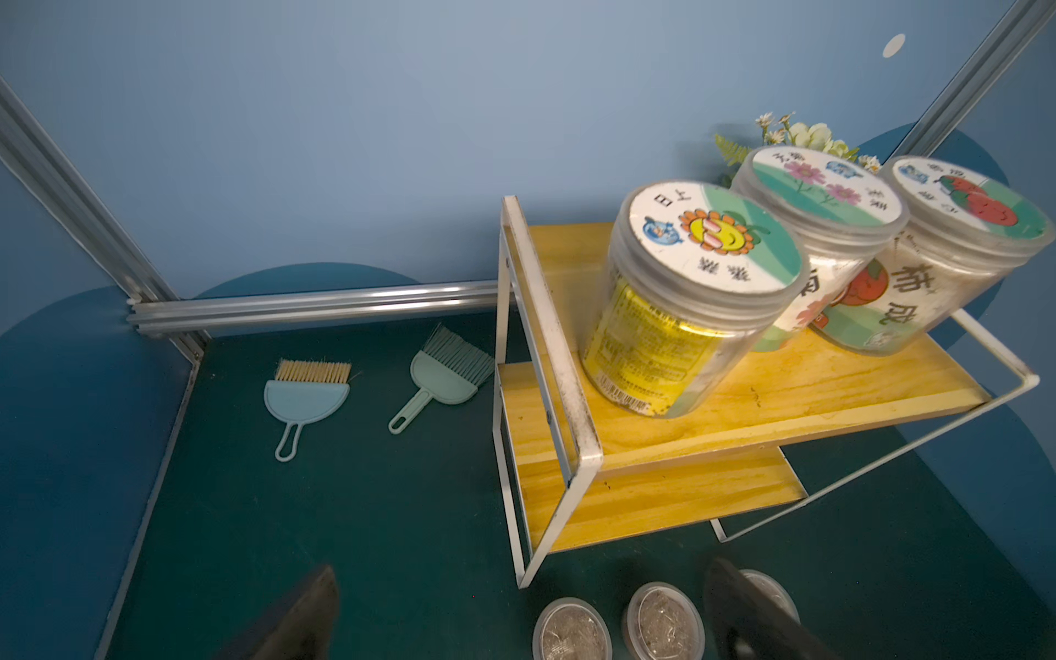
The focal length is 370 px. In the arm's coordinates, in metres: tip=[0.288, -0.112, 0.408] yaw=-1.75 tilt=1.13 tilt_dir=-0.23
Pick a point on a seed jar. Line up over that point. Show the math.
Seed jar: pixel (944, 243)
Going straight down, the gripper lands at: (483, 640)
Offset right in the image: about 0.224 m
Offset up in the image: about 0.145 m
Image right, in the arm's axes = (cos(yaw), sin(yaw)) = (cos(-1.75), sin(-1.75)) = (-0.178, -0.984)
Image up, in the arm's axes = (-sin(yaw), cos(yaw)) = (0.984, -0.178)
Move = offset right * image right + offset up * image up = 0.224 * (-0.178, -0.984) + 0.145 * (0.984, -0.178) = (0.103, -0.246) m
Goal = tip + move = (0.288, -0.112) + (0.103, -0.246) = (0.391, -0.358) m
Distance to move = sqrt(0.103^2 + (-0.246)^2) = 0.267 m
Already lined up (within 0.02 m)? 0.267 >= 0.02, so no
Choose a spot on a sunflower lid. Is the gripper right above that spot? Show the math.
Sunflower lid: pixel (698, 227)
Going straight down, the gripper lands at: (483, 640)
Offset right in the image: about 0.076 m
Offset up in the image: about 0.120 m
Image right, in the arm's axes = (cos(yaw), sin(yaw)) = (cos(-1.75), sin(-1.75)) = (-0.178, -0.984)
Image up, in the arm's axes = (-sin(yaw), cos(yaw)) = (0.984, -0.178)
Move = offset right * image right + offset up * image up = 0.076 * (-0.178, -0.984) + 0.120 * (0.984, -0.178) = (0.105, -0.096) m
Goal = tip + move = (0.288, -0.112) + (0.105, -0.096) = (0.393, -0.208) m
Distance to move = sqrt(0.105^2 + (-0.096)^2) = 0.142 m
Lined up (within 0.02 m)? 0.142 >= 0.02, so no
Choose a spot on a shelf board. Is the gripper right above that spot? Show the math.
Shelf board: pixel (812, 390)
Going straight down, the gripper lands at: (483, 640)
Offset right in the image: about 0.190 m
Offset up in the image: about 0.107 m
Image right, in the arm's axes = (cos(yaw), sin(yaw)) = (cos(-1.75), sin(-1.75)) = (-0.178, -0.984)
Image up, in the arm's axes = (-sin(yaw), cos(yaw)) = (0.984, -0.178)
Move = offset right * image right + offset up * image up = 0.190 * (-0.178, -0.984) + 0.107 * (0.984, -0.178) = (0.071, -0.206) m
Goal = tip + move = (0.288, -0.112) + (0.071, -0.206) = (0.359, -0.318) m
Distance to move = sqrt(0.071^2 + (-0.206)^2) = 0.218 m
Lined up (within 0.02 m)? 0.218 >= 0.02, so no
